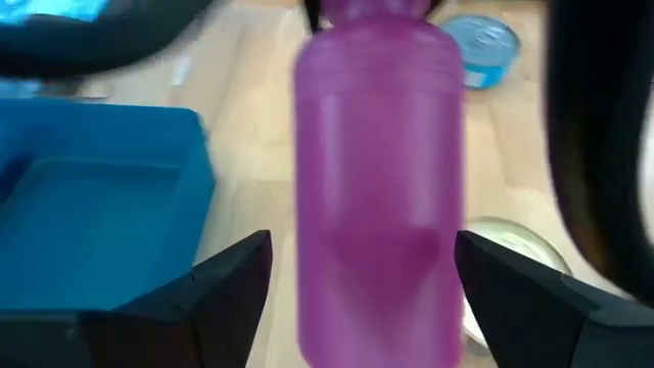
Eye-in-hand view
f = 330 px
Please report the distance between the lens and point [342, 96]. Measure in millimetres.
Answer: 107
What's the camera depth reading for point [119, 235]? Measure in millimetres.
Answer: 264
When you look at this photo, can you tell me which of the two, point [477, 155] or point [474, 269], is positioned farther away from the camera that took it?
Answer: point [477, 155]
